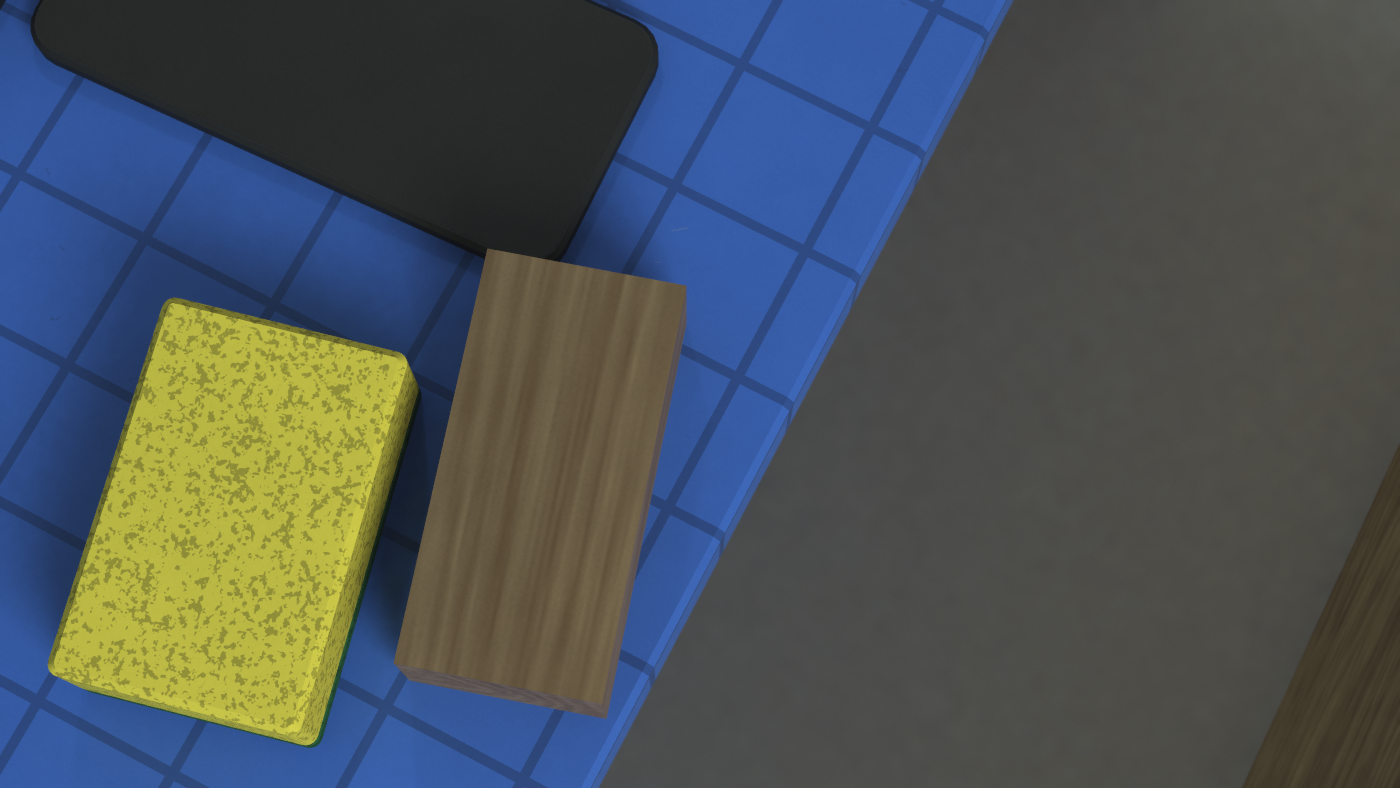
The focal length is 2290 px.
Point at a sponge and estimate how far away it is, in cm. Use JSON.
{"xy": [239, 523], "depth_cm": 55.4}
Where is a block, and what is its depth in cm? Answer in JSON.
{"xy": [544, 484], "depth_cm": 55.8}
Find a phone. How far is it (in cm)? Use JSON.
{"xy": [389, 97], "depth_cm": 60.9}
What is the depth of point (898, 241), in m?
1.564
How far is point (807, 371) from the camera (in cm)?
60.1
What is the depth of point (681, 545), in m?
0.588
